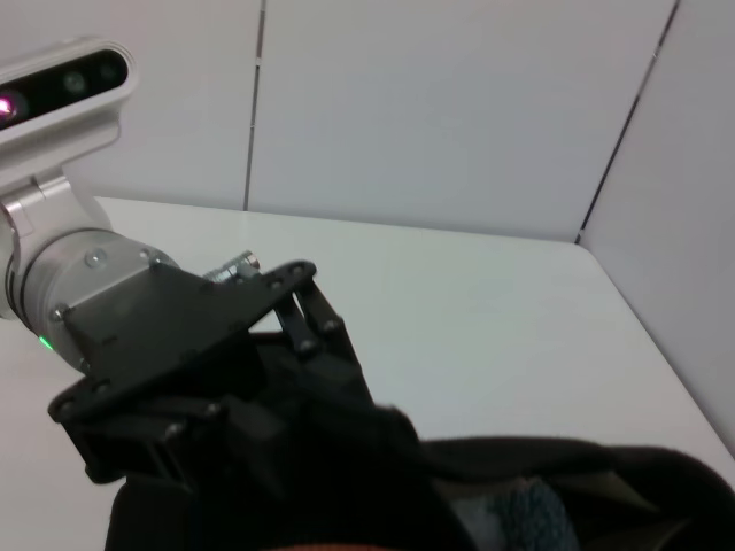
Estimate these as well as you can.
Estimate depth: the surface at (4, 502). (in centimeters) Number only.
42.0

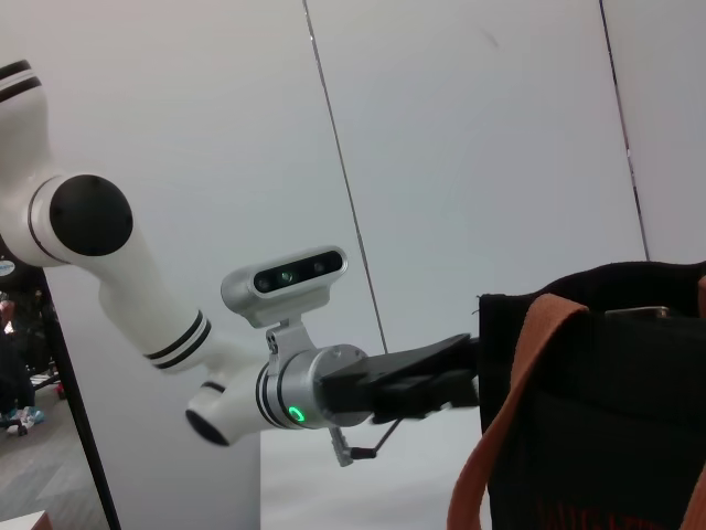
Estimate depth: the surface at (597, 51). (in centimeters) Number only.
90.6

